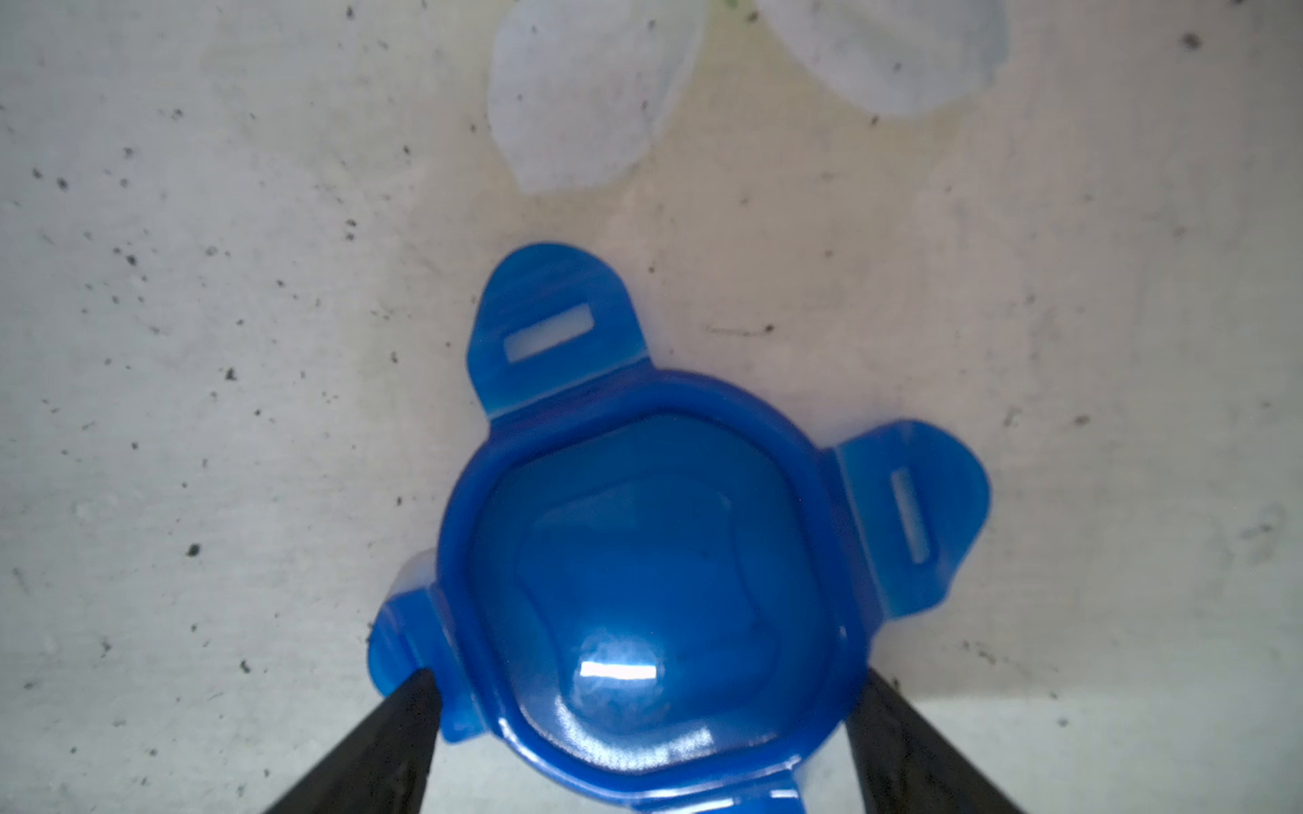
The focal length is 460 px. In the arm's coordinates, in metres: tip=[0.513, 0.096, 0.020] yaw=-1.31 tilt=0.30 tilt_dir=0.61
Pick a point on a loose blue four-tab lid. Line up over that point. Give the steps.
Loose blue four-tab lid: at (647, 585)
Going straight down, the gripper lands at: (642, 685)
Offset right in the picture ≈ 0.001 m
Offset up in the picture ≈ 0.024 m
Picture right, in the arm's axes = (cos(yaw), sin(yaw)) = (cos(-1.31), sin(-1.31)) = (0.258, -0.966)
Picture up, in the arm's axes = (-sin(yaw), cos(yaw)) = (0.966, 0.258)
Move = offset right × picture right + offset up × picture up = 0.001 × (0.258, -0.966) + 0.024 × (0.966, 0.258) = (0.023, 0.005) m
Target = tip + move = (0.513, 0.096) + (0.023, 0.005) = (0.536, 0.101) m
Distance to move = √(0.023² + 0.005²) = 0.024 m
Lined up already (within 0.02 m)? 0.024 ≥ 0.02, so no
